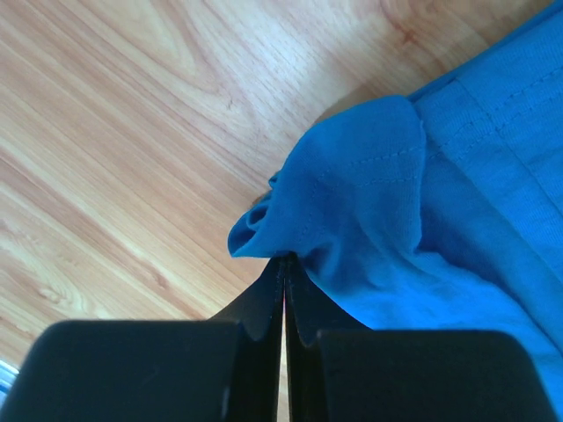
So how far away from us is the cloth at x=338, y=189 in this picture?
12.7 cm.
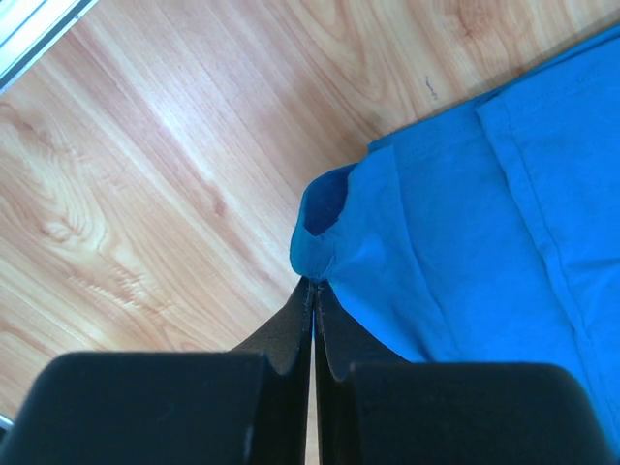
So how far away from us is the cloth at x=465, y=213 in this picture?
23.2 cm.
